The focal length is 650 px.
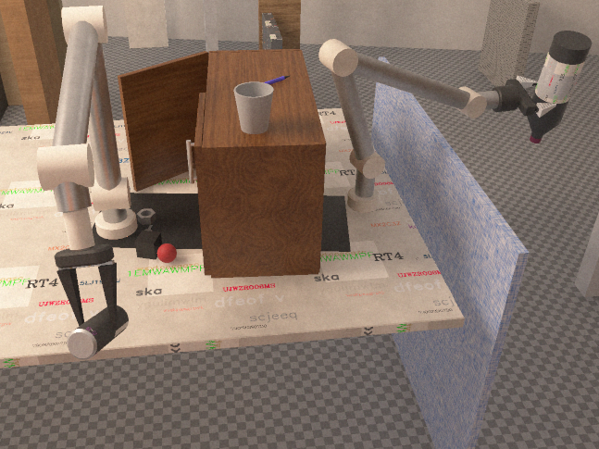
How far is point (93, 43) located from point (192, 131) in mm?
497

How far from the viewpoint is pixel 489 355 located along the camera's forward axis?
4.518 ft

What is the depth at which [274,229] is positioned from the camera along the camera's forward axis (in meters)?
1.327

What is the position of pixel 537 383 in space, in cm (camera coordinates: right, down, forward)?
(70.9, 47.5, 197.0)

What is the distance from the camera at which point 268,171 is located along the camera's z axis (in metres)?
1.248

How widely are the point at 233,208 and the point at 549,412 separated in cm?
117.6

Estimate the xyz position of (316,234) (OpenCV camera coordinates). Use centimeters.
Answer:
(3.4, 2.1, 134.4)

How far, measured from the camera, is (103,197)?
1431mm

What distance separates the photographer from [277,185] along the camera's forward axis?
1268 millimetres

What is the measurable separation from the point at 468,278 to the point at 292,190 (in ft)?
1.533

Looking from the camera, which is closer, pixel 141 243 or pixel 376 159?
pixel 141 243

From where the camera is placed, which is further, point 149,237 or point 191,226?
point 191,226

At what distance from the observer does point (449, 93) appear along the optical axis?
158.6cm

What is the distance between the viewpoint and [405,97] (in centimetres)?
180.1

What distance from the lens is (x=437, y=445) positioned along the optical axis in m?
1.751

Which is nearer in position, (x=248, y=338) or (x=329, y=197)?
(x=248, y=338)

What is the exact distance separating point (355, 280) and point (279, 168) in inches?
12.29
